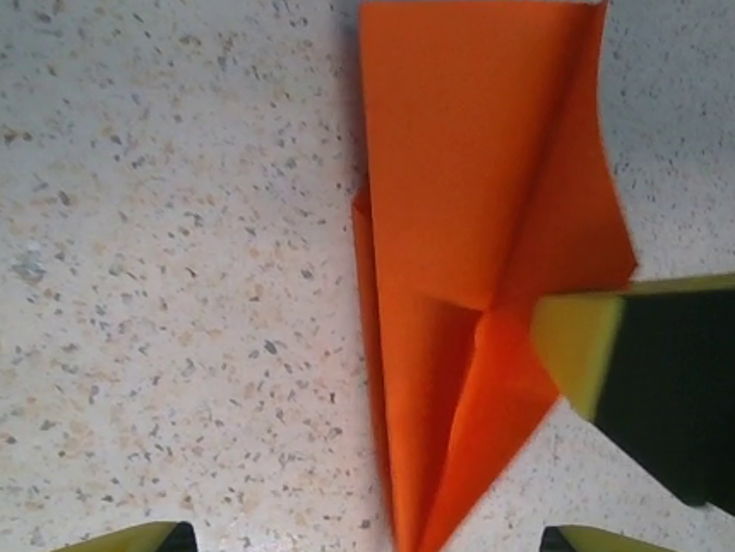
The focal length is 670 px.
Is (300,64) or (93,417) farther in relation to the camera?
(300,64)

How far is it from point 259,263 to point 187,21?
72 millimetres

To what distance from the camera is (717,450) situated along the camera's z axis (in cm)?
15.9

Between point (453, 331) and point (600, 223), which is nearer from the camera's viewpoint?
point (600, 223)

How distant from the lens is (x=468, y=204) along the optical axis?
0.755 ft

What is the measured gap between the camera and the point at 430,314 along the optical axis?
230mm

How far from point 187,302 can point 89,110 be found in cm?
5.7

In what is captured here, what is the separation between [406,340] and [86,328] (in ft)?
0.336

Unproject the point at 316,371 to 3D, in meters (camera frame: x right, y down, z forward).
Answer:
(-0.017, 0.031, 0.218)

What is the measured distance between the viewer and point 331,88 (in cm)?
22.1

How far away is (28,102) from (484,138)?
138 mm

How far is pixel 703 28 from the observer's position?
361 mm

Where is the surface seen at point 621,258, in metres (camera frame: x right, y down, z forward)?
(0.076, -0.005, 0.200)

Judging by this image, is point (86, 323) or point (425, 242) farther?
point (425, 242)

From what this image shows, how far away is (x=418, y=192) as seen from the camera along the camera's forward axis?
226 mm

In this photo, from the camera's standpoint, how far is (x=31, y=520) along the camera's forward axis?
0.166 meters

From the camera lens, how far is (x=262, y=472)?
0.206 metres

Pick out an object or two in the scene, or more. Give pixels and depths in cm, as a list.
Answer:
- counter (67,246): 17.3 cm
- paper plane (478,160): 22.9 cm
